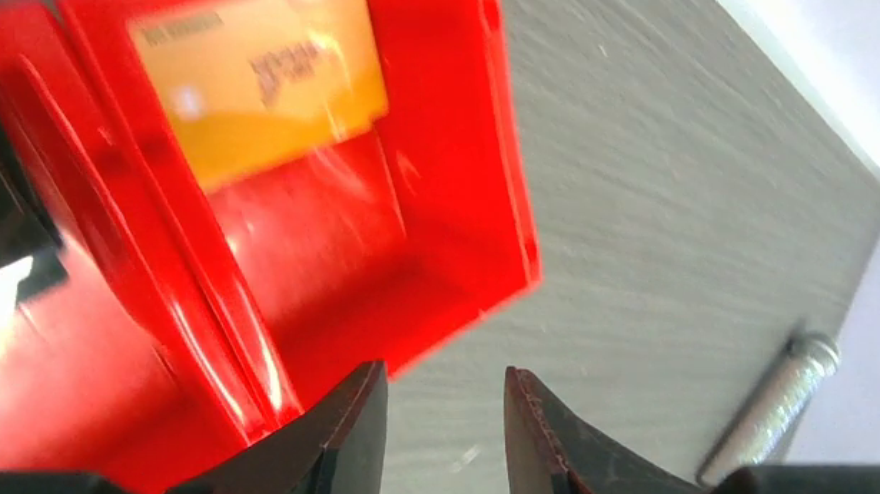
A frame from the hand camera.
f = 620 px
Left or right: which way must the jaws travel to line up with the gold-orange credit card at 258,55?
left
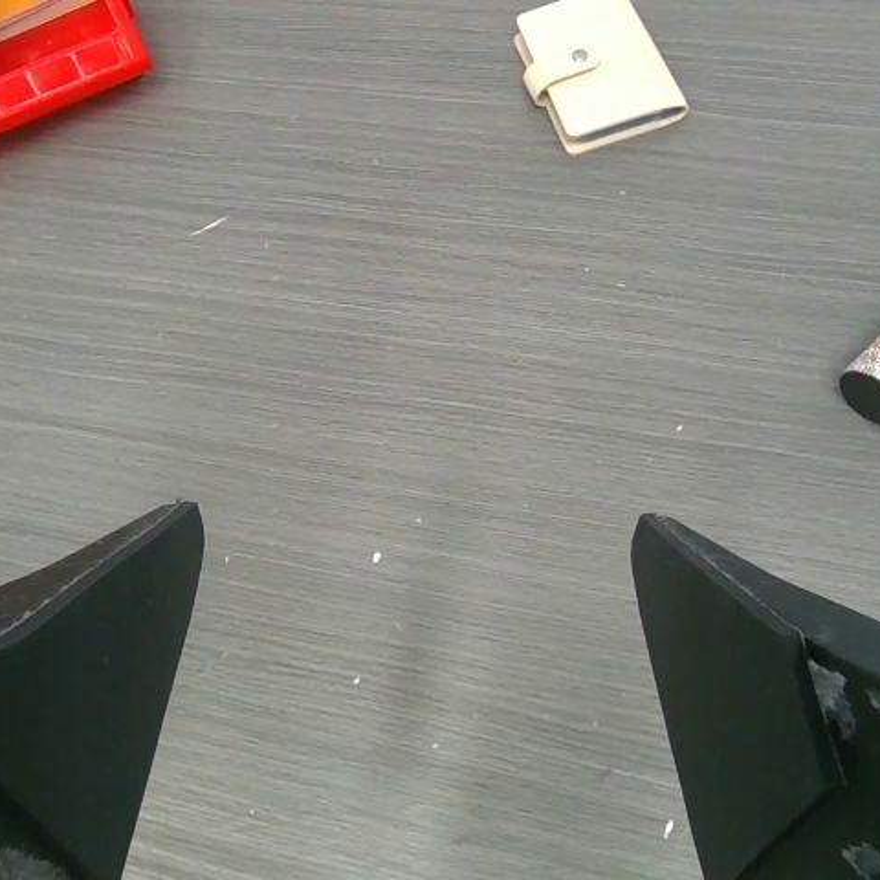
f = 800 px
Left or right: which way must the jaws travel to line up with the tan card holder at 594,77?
right
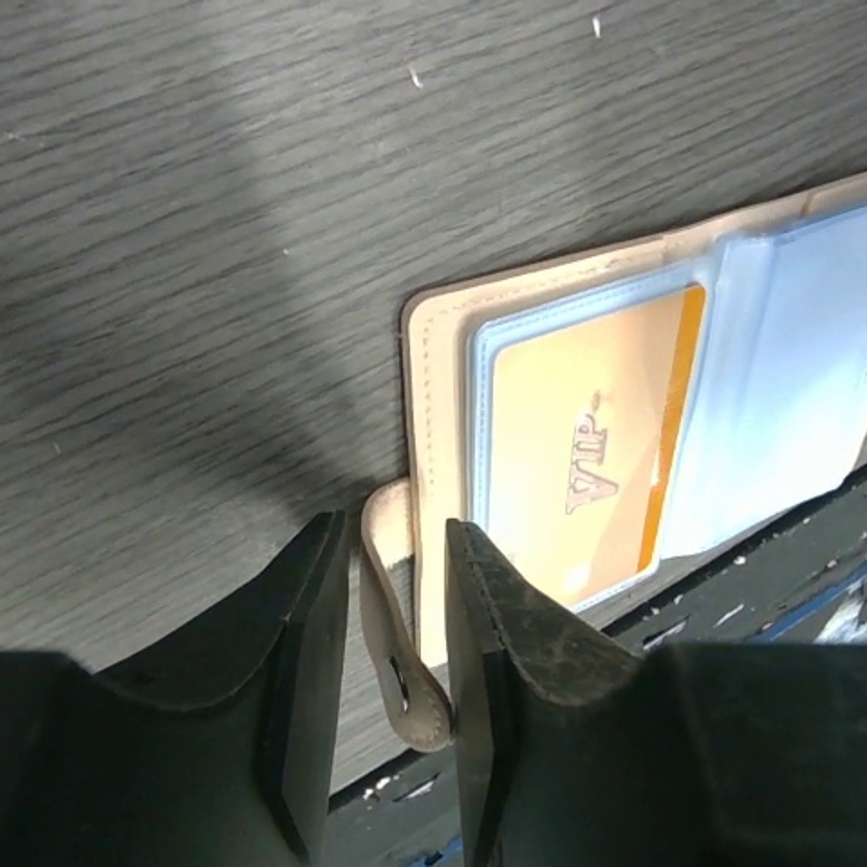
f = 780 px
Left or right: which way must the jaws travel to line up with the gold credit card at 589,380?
right
